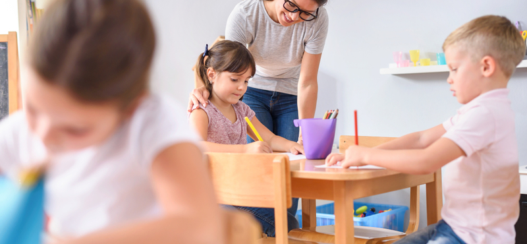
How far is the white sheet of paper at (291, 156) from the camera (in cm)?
130.0
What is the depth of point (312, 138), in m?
1.20
